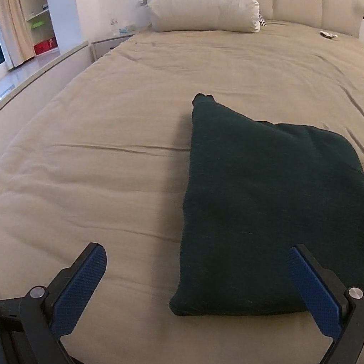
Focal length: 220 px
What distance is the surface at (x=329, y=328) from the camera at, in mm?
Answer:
About 57 mm
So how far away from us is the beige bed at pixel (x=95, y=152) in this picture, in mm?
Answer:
About 393 mm
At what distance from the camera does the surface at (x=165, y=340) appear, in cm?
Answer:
About 17.9 cm
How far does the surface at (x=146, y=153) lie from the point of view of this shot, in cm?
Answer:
About 37.2 cm
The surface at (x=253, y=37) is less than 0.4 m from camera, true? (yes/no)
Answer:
No
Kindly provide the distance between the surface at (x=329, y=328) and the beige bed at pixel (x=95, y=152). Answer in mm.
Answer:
About 415 mm
